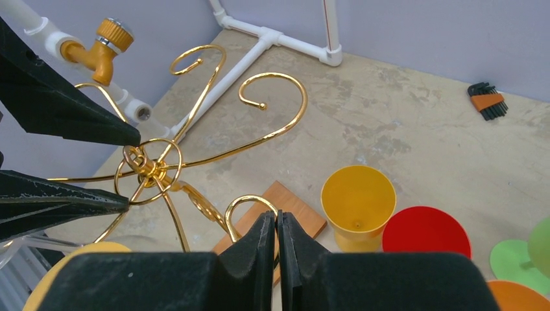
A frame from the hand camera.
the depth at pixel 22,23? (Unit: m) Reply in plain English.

The depth is 0.352 m.

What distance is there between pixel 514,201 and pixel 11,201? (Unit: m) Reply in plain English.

It's about 0.578 m.

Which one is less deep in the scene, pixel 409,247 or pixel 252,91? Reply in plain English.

Pixel 409,247 sits closer.

